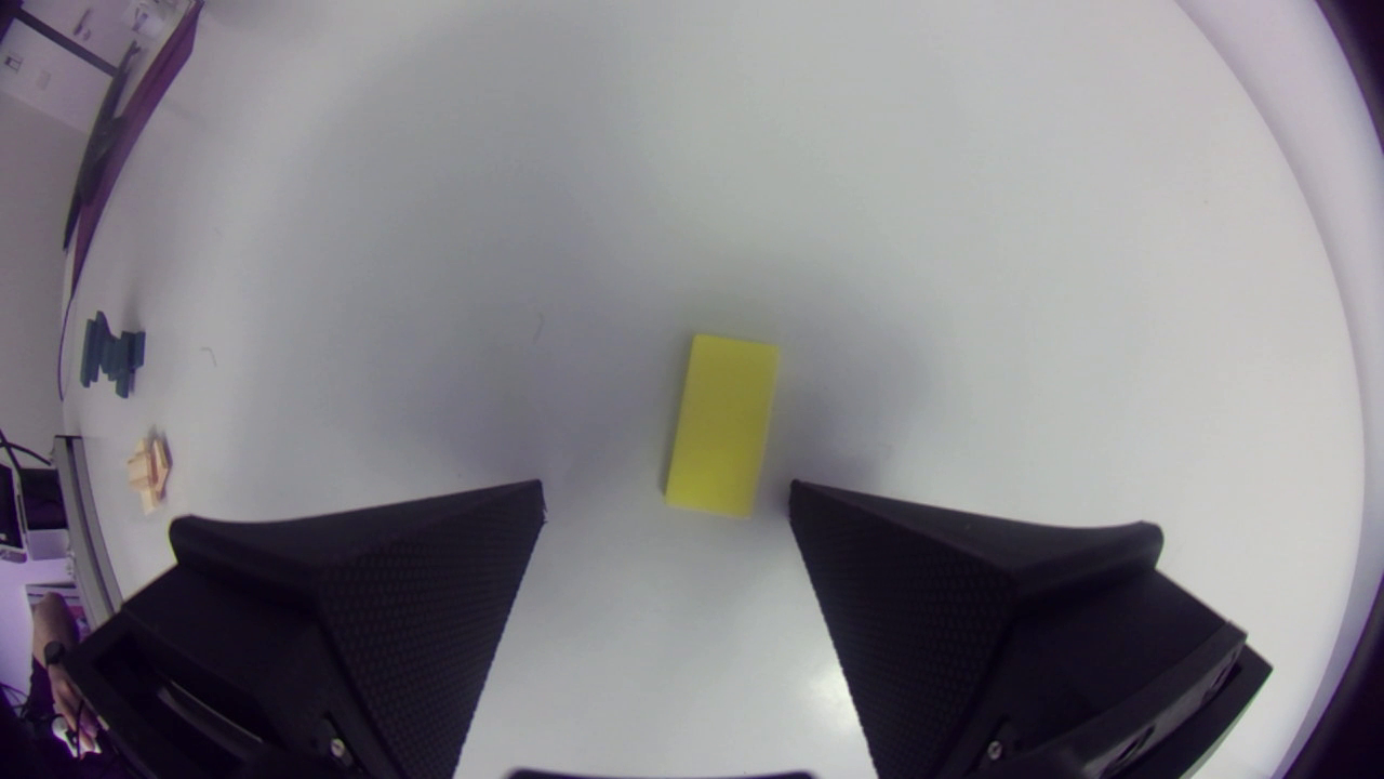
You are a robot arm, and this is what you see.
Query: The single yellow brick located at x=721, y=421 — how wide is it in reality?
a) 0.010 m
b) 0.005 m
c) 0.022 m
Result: c) 0.022 m
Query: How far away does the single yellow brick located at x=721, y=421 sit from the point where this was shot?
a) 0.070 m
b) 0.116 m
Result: b) 0.116 m
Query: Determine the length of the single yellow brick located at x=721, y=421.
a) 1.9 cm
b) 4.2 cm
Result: b) 4.2 cm
